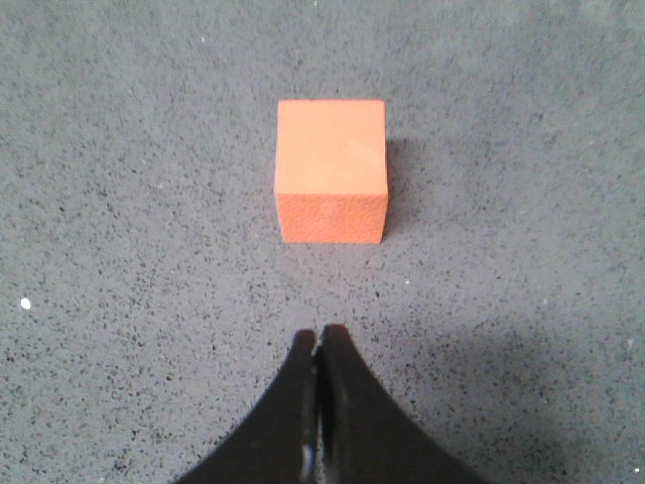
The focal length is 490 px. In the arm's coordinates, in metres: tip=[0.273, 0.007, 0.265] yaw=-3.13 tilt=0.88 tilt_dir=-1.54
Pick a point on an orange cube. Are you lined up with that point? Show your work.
Orange cube: at (330, 151)
Going straight down, the gripper lands at: (339, 447)
Gap right in the picture ≈ 0.000 m
Gap up in the picture ≈ 0.137 m
Picture right, in the arm's axes = (cos(yaw), sin(yaw)) = (cos(-3.13), sin(-3.13)) = (-1.000, -0.012)
Picture up, in the arm's axes = (-sin(yaw), cos(yaw)) = (0.012, -1.000)
Move = gap right · picture right + gap up · picture up = 0.000 · (-1.000, -0.012) + 0.137 · (0.012, -1.000) = (0.002, -0.137) m
New position = tip + move = (0.273, 0.007) + (0.002, -0.137) = (0.275, -0.130) m
Distance to move = √(0.002² + (-0.137)²) = 0.137 m
Lined up (within 0.02 m)? 0.137 ≥ 0.02, so no
